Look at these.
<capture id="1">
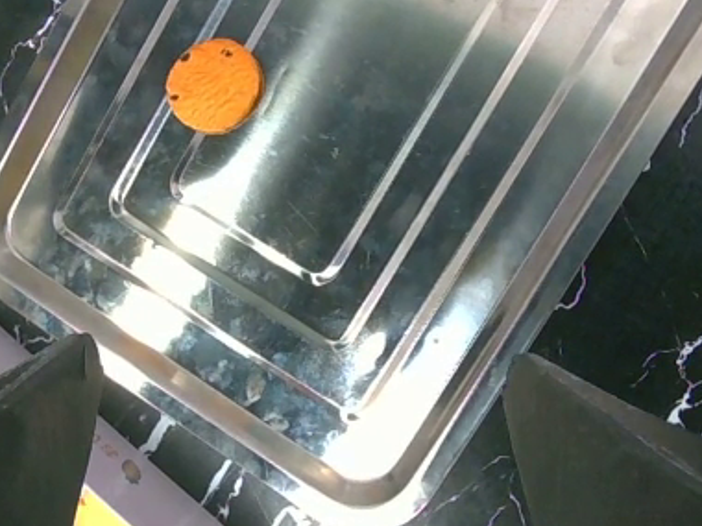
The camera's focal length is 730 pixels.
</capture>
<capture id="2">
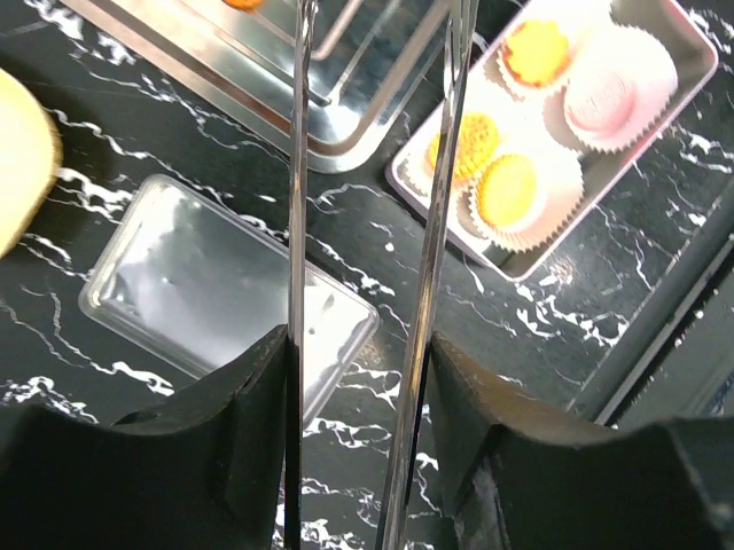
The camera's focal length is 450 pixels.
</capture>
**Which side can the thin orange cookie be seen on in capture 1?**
left

